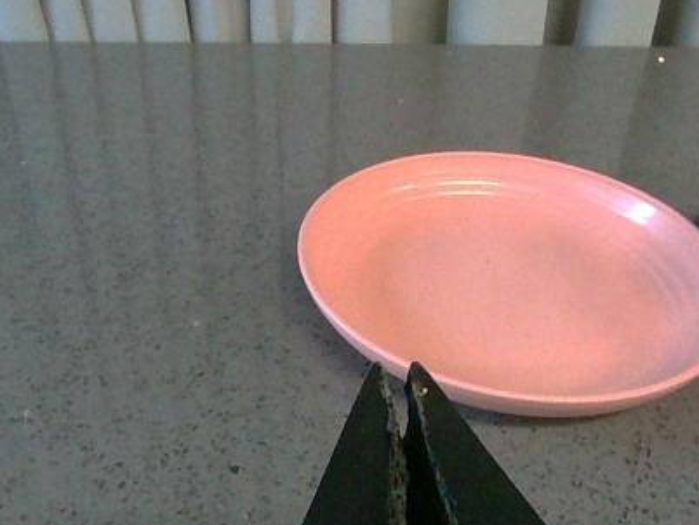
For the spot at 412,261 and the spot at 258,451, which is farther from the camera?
Looks like the spot at 412,261.
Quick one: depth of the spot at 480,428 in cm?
Estimated at 26.8 cm.
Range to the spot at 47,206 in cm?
I'd estimate 40.1 cm.
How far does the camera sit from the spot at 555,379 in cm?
About 28.7 cm.
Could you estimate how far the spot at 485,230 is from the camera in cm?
It's roughly 37.7 cm from the lens.
